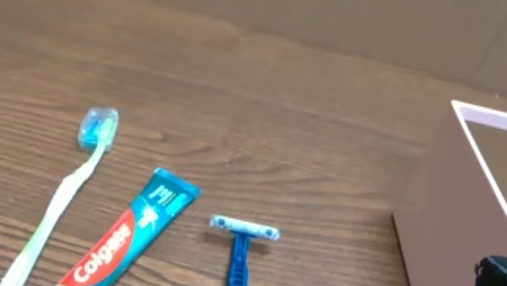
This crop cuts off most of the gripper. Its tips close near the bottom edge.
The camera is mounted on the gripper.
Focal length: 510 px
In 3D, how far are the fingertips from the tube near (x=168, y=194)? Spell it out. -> Ten inches.
